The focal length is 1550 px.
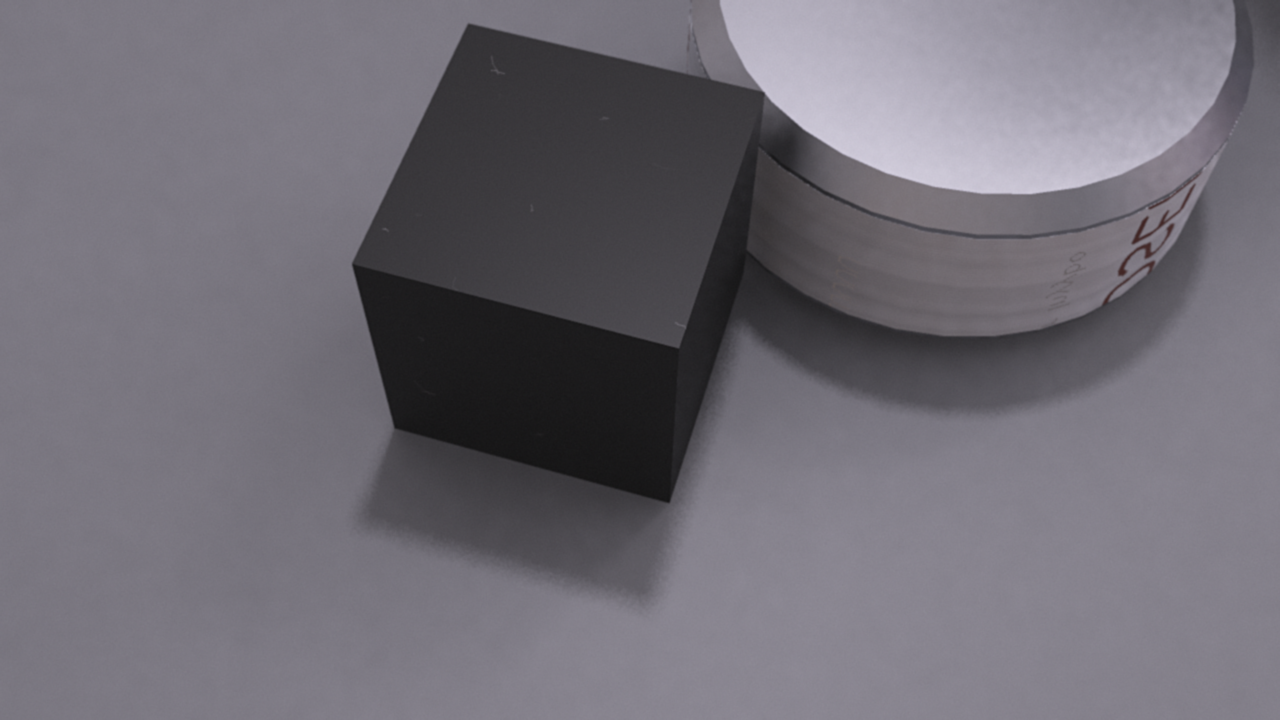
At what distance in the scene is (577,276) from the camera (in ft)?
0.638

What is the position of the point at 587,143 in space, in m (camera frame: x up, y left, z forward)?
(0.029, 0.007, 0.206)

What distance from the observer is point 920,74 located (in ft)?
0.732

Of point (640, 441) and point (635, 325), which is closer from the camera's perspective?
point (635, 325)

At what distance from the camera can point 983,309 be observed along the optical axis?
9.02 inches

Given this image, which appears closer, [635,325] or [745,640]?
[635,325]

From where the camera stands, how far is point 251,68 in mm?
269

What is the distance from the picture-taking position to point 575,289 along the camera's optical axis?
0.193 meters

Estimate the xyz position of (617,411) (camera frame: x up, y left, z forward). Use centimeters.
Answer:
(-0.7, 0.3, 20.7)

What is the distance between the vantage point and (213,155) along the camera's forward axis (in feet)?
0.848

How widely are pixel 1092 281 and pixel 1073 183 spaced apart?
0.022 metres

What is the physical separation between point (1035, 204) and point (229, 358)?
12.2cm

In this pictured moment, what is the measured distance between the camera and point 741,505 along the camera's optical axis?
226 mm

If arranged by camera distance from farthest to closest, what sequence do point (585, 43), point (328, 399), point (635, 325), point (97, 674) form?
point (585, 43) > point (328, 399) > point (97, 674) > point (635, 325)

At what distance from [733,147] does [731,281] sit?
1.21 inches

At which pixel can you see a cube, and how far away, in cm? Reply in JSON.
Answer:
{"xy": [562, 258], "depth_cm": 19.6}

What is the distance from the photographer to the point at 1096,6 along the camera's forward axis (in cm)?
23.0

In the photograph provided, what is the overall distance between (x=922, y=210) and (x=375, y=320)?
76mm
